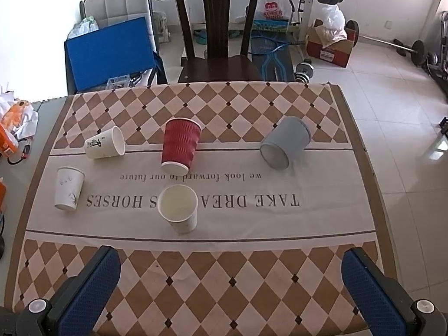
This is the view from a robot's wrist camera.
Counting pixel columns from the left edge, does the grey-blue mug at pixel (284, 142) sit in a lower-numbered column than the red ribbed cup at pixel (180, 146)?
no
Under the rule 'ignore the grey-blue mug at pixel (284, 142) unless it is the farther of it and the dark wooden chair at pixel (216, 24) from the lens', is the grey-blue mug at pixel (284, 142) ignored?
yes
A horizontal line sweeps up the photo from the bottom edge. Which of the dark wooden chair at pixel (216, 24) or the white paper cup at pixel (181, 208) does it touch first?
the white paper cup
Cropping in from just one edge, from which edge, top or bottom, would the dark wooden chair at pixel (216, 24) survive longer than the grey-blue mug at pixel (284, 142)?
bottom
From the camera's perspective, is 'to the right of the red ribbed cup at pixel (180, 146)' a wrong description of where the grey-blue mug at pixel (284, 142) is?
no
